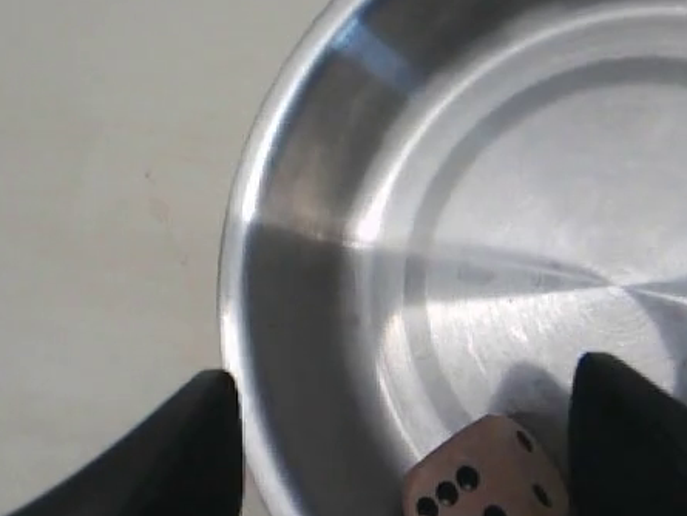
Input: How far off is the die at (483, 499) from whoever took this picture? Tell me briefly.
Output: The camera is 6.5 inches from the die at (483, 499).
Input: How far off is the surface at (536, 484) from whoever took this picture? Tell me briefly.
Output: The camera is 6.6 inches from the surface at (536, 484).
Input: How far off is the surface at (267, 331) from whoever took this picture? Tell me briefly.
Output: The camera is 7.6 inches from the surface at (267, 331).
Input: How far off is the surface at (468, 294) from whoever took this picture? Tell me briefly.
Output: The camera is 7.9 inches from the surface at (468, 294).
